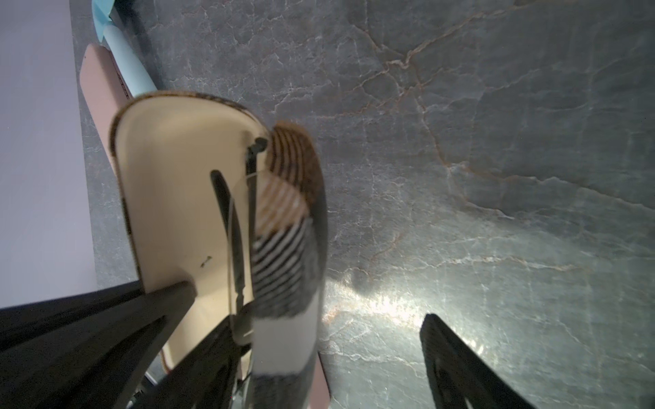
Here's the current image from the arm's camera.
Is the spot at (417, 114) more distant from the camera than 9.4 cm? Return a boolean. -> True
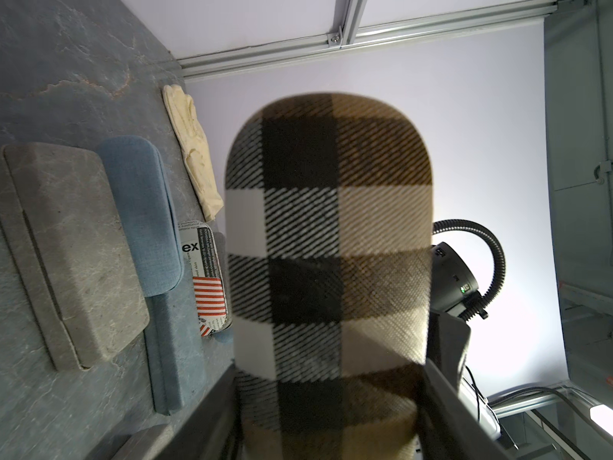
Is the spot at (486, 26) more distant from the camera than 30 cm? Return a boolean. -> True
